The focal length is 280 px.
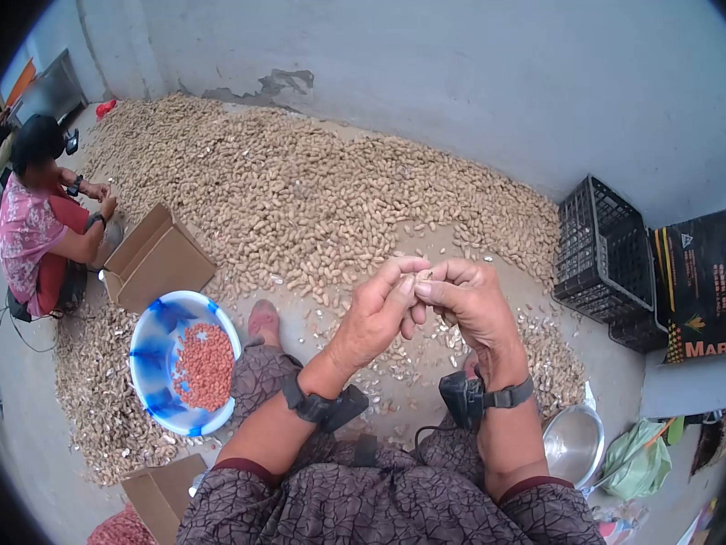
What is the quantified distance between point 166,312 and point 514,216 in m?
1.149

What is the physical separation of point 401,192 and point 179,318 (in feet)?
2.591

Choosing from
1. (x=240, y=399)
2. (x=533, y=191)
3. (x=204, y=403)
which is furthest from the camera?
(x=533, y=191)

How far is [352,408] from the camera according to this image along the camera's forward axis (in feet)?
0.950

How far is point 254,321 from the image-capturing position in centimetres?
68.1

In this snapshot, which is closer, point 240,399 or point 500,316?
point 500,316

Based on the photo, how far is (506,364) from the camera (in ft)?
0.788

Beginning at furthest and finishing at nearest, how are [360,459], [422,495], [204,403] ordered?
[204,403] > [360,459] > [422,495]

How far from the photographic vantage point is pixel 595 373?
667 mm

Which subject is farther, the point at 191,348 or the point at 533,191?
the point at 533,191

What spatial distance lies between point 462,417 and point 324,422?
0.525 feet

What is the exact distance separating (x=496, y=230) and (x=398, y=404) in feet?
2.074

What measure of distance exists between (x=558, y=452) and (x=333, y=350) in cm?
81.5

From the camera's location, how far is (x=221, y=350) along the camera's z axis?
0.671m

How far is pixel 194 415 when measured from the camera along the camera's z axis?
568mm

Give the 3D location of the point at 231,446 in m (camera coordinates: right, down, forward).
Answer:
(-0.153, 0.194, 0.245)

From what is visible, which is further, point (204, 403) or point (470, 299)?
point (204, 403)

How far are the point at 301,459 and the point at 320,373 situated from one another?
163 mm

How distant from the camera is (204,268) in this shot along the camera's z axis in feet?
2.383

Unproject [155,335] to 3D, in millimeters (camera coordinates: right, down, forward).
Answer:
(-571, 169, 591)

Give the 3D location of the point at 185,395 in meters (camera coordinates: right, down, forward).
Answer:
(-0.506, 0.342, 0.612)

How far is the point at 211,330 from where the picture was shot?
68.8 cm

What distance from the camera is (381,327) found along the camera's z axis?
0.248 m
